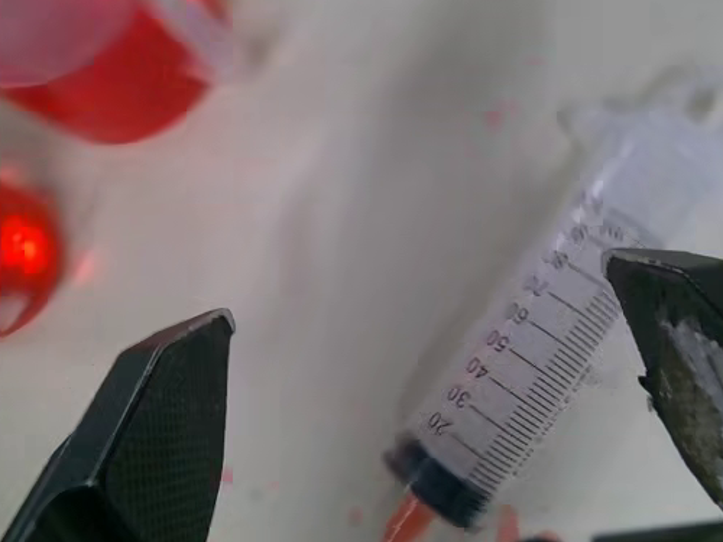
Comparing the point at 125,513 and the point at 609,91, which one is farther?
the point at 609,91

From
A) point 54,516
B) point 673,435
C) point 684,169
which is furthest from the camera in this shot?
point 684,169

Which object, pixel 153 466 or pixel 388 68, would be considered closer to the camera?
pixel 153 466

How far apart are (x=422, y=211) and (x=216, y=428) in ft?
0.399

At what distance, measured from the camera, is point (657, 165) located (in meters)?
0.181

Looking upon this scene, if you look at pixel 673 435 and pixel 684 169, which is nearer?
pixel 673 435

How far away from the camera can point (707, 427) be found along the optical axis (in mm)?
72

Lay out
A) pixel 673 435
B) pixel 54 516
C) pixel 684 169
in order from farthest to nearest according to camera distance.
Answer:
pixel 684 169, pixel 673 435, pixel 54 516

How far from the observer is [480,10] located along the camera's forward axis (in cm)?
20.2

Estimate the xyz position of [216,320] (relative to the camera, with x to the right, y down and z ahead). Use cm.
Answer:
(-2.5, 0.8, 9.8)

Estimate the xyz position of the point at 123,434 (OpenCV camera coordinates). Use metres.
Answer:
(-0.027, 0.019, 0.065)

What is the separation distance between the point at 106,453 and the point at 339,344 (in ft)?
0.417

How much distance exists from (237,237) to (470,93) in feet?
0.312

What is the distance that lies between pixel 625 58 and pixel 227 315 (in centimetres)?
16.3

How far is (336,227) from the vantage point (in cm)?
19.6

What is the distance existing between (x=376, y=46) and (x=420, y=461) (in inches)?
5.61

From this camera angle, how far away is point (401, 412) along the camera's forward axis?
179 mm

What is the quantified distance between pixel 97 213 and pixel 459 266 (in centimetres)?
13.3

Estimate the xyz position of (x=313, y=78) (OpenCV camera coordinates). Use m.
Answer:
(-0.018, -0.070, 0.207)

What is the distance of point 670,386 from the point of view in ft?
0.267

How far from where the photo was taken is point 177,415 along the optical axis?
0.076m

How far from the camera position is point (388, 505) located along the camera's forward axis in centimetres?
17.5

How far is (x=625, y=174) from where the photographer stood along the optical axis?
18.2 cm
